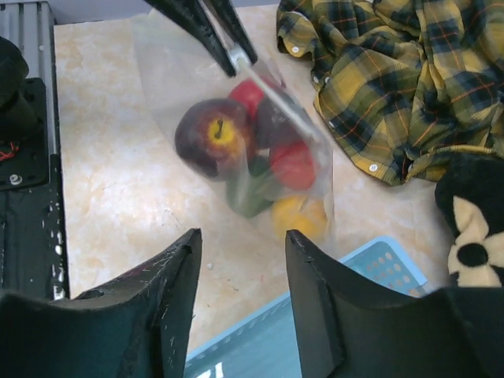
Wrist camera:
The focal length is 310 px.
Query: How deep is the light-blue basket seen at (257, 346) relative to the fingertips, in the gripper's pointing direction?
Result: 0.8 cm
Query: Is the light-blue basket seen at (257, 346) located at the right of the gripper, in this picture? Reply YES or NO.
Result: YES
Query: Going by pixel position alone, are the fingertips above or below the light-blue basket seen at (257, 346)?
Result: above
